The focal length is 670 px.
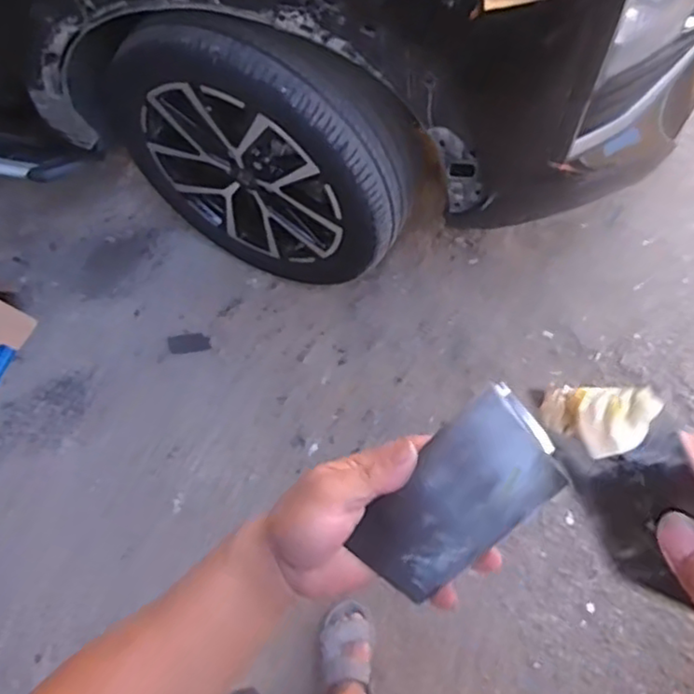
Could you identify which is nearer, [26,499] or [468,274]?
[26,499]

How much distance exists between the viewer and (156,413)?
5.334ft

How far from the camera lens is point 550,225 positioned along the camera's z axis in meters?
1.880

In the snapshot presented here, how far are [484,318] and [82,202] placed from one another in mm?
1210

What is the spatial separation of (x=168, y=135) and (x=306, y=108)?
18.74 inches

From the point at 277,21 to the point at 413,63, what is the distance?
9.14 inches

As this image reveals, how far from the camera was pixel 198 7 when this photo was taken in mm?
1127

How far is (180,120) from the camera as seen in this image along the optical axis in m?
1.464

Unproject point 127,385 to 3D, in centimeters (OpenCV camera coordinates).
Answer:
(-55.7, 9.8, 168.8)

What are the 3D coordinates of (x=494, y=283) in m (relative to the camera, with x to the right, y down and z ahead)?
(0.398, -0.172, 1.789)

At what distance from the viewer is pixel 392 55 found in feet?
3.572

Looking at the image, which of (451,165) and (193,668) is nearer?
(193,668)

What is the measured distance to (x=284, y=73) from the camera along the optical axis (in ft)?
3.915

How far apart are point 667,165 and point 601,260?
0.467 m

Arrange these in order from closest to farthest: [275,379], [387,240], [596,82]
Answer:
1. [596,82]
2. [387,240]
3. [275,379]

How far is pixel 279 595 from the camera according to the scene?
422 mm

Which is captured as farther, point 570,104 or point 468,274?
point 468,274

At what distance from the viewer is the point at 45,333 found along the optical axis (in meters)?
1.768

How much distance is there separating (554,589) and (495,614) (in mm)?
139

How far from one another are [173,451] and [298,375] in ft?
1.157

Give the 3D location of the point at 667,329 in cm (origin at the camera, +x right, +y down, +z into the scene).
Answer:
(80.7, -4.3, 167.5)

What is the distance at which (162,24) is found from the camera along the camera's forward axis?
1230 millimetres

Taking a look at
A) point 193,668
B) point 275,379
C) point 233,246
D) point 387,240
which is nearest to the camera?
point 193,668
